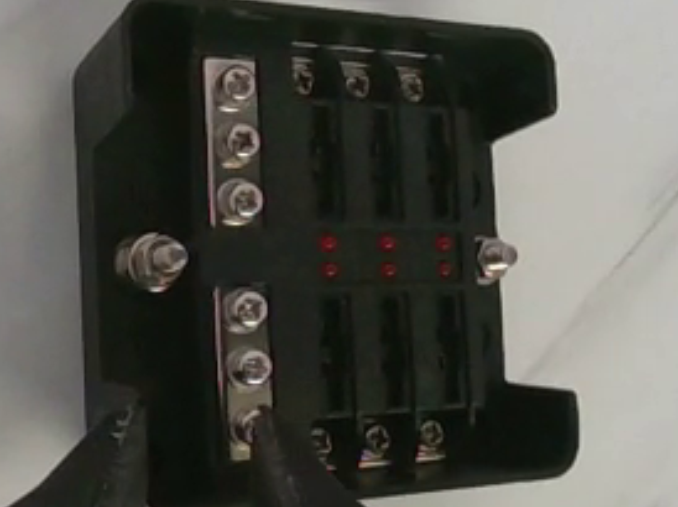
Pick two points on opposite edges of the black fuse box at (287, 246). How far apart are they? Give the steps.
Real size ~ 8.1 cm
Edges: (83, 260), (498, 233)
Apparent size = sqrt((498 - 83)**2 + (260 - 233)**2) = 416 px
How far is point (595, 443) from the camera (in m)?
0.225
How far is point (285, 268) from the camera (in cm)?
16.7
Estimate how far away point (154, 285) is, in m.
0.162
